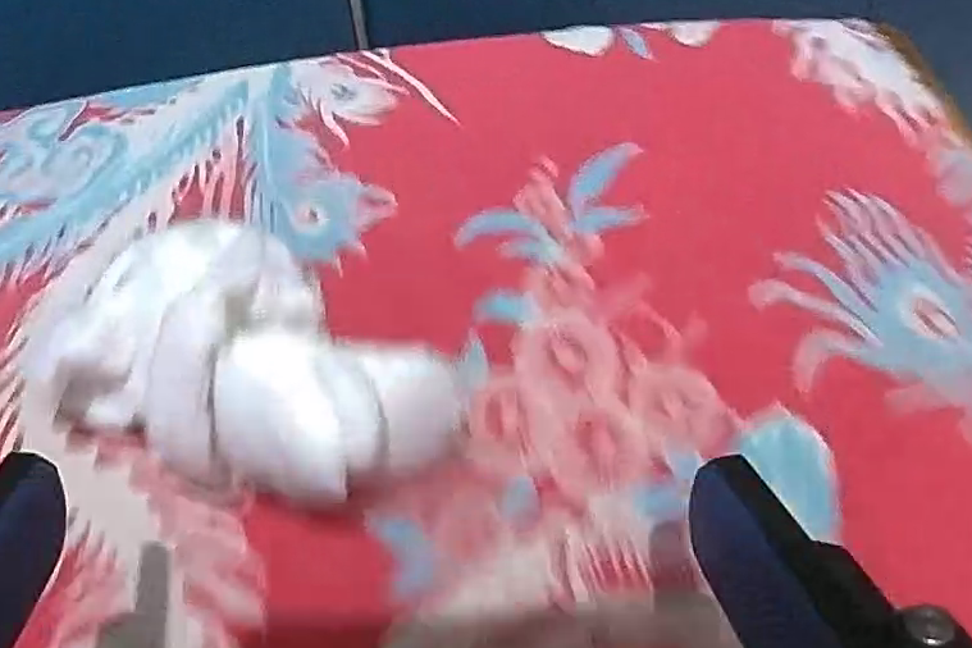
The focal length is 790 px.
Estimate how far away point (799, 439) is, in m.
0.15
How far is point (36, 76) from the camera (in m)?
0.43
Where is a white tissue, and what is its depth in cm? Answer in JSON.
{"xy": [196, 343], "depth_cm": 13.8}
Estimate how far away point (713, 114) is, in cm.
21.0
